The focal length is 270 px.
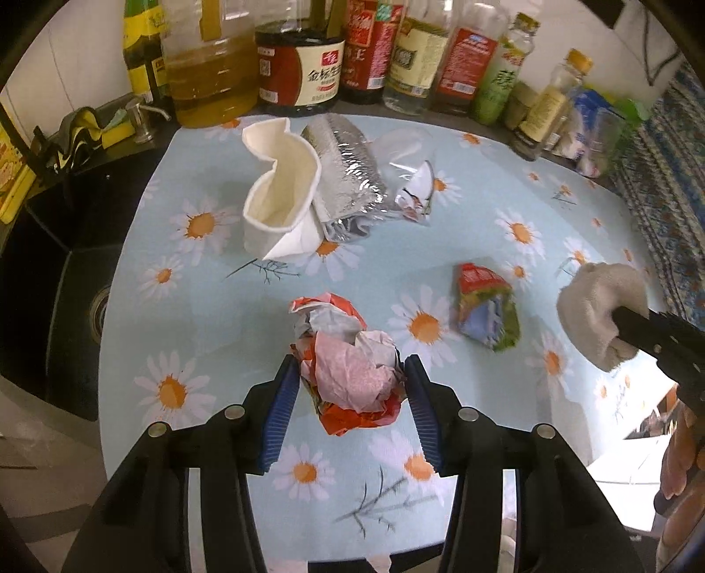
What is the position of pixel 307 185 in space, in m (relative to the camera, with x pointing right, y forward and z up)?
(-0.022, 0.123, 0.053)

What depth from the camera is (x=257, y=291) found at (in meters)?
0.184

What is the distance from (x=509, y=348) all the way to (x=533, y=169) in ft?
0.969

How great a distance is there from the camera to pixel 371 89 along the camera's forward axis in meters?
0.273

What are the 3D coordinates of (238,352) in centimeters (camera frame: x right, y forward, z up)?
(-7.6, 16.6, -3.8)

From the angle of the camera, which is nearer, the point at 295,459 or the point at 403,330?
the point at 295,459

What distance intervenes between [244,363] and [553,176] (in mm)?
466

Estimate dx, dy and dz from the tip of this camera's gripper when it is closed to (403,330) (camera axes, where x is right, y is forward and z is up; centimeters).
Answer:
(3.5, 5.7, 1.0)

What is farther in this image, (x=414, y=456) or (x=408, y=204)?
(x=408, y=204)

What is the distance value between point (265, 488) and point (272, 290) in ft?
0.449

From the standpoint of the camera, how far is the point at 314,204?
0.177 m

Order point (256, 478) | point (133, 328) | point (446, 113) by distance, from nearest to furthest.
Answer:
point (256, 478), point (133, 328), point (446, 113)

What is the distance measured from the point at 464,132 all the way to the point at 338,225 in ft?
0.877

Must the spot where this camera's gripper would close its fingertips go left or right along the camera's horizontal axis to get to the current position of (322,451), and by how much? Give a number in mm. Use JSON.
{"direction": "left", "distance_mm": 20}

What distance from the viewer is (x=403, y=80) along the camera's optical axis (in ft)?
0.811

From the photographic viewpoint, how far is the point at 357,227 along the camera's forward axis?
18.6 cm

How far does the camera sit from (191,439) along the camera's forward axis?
2.49 inches

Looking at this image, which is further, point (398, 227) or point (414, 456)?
point (398, 227)

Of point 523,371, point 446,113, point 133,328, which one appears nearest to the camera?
point 133,328

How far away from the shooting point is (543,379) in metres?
0.186

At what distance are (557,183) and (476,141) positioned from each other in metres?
0.149

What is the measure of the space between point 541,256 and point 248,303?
0.280 metres

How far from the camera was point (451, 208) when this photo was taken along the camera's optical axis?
0.239 m

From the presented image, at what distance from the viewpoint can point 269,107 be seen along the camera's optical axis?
0.255 m

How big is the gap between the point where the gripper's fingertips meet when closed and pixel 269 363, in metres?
0.066

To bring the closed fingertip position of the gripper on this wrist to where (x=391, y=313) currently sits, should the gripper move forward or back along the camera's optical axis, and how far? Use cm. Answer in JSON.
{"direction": "forward", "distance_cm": 6.0}

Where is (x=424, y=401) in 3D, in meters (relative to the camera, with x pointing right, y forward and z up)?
(0.025, 0.089, -0.038)
